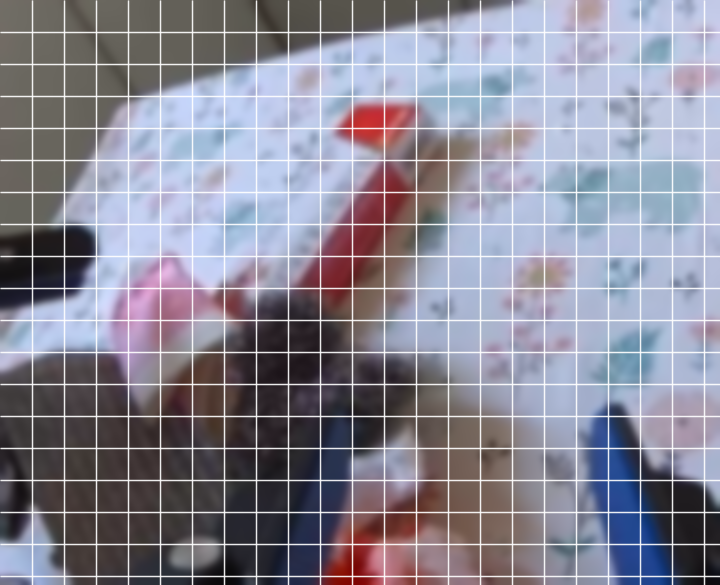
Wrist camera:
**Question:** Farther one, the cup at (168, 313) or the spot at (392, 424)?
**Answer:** The cup at (168, 313)

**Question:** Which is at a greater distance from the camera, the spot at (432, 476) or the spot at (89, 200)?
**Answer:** The spot at (89, 200)

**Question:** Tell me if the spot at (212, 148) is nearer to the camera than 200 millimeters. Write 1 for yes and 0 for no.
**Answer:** 0

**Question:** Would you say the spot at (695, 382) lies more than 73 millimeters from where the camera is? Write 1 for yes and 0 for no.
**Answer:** 1

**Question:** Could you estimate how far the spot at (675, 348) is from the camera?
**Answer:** 193 millimeters

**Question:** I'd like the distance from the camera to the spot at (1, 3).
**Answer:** 718 millimeters

